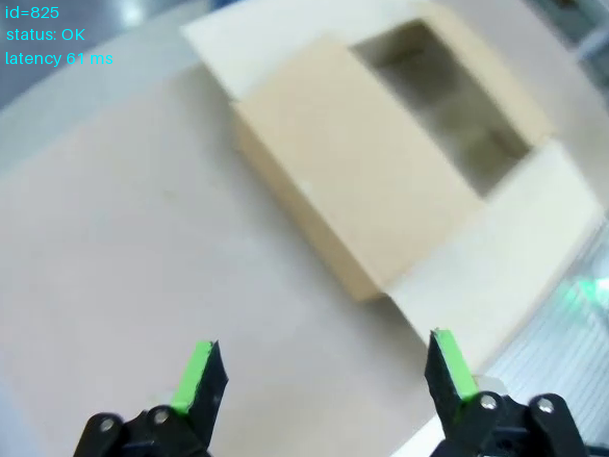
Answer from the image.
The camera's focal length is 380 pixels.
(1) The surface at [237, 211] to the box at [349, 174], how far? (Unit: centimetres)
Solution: Roughly 16.1 cm
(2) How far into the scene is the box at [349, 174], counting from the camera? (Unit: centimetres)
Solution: Roughly 35.2 cm
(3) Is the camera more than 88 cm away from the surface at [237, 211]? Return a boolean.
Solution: False
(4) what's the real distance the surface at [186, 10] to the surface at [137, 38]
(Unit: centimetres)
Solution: Roughly 28.0 cm
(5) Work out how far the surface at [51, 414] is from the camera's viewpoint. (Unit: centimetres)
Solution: Roughly 34.9 cm
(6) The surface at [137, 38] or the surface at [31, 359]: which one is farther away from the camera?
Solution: The surface at [137, 38]
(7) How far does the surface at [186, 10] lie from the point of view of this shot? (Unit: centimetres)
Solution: Roughly 156.6 cm
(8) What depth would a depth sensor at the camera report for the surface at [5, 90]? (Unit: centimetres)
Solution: Roughly 134.8 cm
